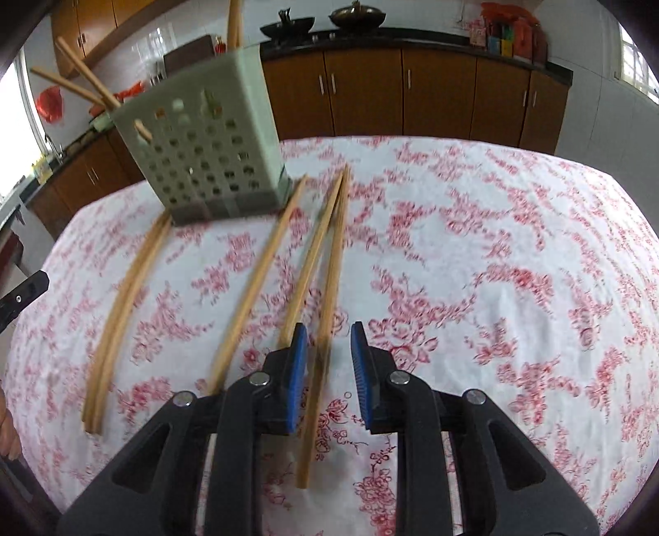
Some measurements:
[INFO] shallower of the spot at [497, 264] and the spot at [220, 178]: the spot at [497, 264]
[INFO] distance from the spot at [331, 298] to the counter at [494, 248]: 130 mm
[INFO] depth difference (the counter at [494, 248] farther than the spot at [227, 472]): 122 mm
